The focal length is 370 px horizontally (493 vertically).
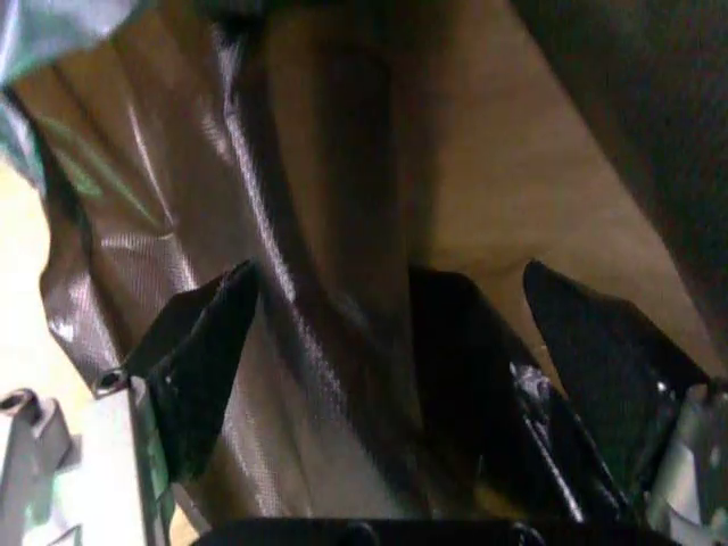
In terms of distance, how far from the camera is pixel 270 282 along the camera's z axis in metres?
0.13

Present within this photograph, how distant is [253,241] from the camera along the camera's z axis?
0.436ft

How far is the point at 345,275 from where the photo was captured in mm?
133

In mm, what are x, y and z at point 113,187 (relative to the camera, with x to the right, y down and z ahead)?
(-115, -31, 168)

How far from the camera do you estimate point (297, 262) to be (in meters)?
0.13

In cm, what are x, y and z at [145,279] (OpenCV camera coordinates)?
(-9.7, 0.1, 16.3)

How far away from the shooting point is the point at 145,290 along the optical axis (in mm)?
162

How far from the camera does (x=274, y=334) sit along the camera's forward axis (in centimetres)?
13.6

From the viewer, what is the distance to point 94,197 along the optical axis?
0.17 meters

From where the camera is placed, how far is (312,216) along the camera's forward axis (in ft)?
0.43

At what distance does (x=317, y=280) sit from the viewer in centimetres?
13.2
